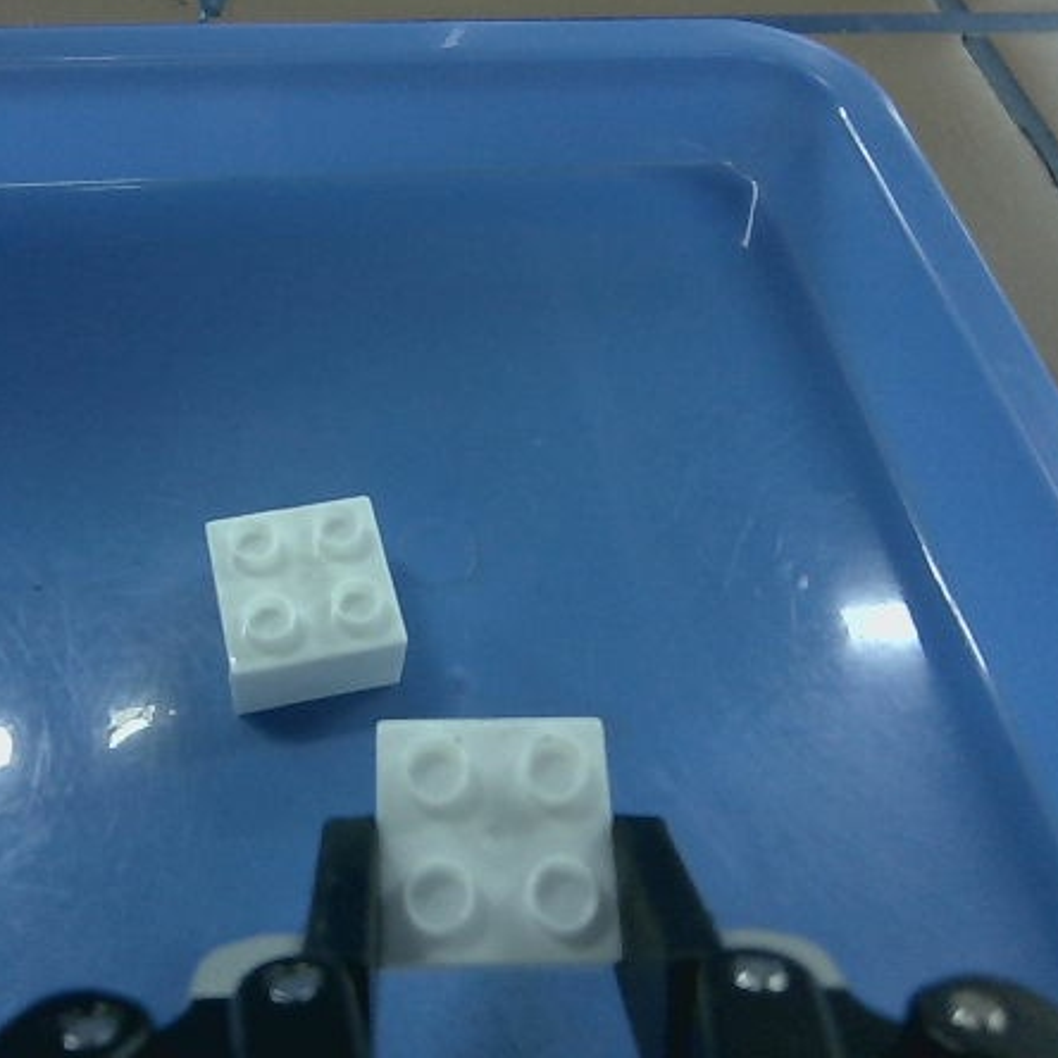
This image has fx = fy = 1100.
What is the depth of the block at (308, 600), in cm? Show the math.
Real size ≈ 3.5 cm
Edges: (293, 509), (324, 695)
Size in pixels = √((324 - 293)² + (695 - 509)²) = 189 px
Distance = focal length × real size / size in pixels = 1100 × 3.5 / 189 = 20.4 cm
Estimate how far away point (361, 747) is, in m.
0.21
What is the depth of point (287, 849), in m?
0.19
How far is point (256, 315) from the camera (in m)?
0.26
